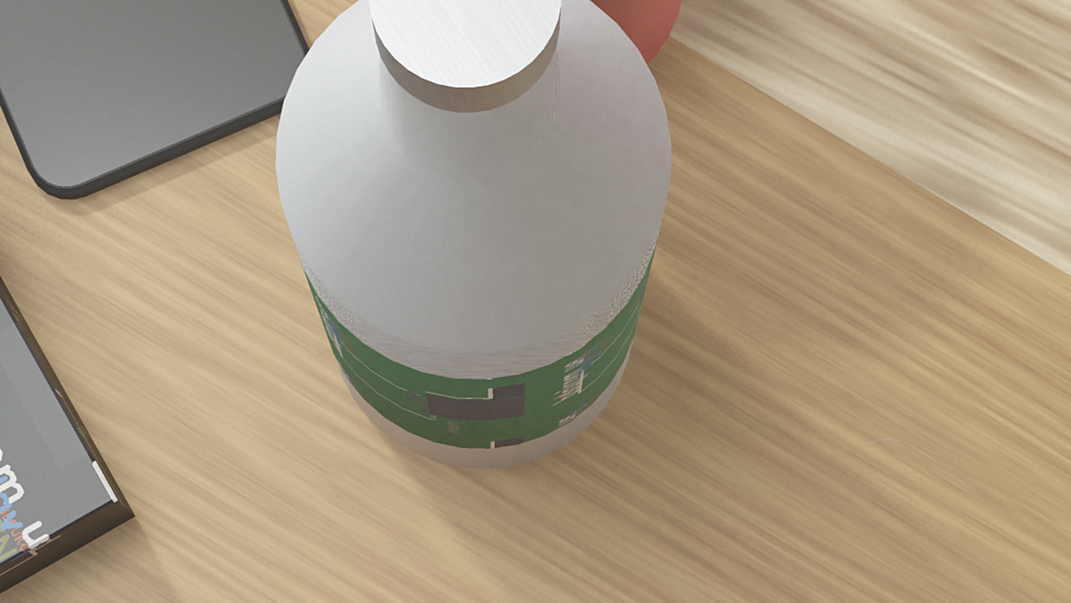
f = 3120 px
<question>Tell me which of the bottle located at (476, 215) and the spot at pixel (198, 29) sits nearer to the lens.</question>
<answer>The bottle located at (476, 215) is closer.</answer>
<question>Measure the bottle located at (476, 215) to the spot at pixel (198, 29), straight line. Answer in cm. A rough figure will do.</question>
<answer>Close to 25 cm.</answer>
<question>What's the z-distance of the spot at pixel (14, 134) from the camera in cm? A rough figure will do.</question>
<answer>The depth is 78 cm.</answer>
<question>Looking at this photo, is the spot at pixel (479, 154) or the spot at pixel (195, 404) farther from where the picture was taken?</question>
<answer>Looks like the spot at pixel (195, 404).</answer>
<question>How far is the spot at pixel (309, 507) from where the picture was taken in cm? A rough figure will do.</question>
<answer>It's 77 cm away.</answer>
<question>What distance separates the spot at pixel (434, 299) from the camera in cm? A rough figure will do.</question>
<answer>It's roughly 58 cm from the lens.</answer>
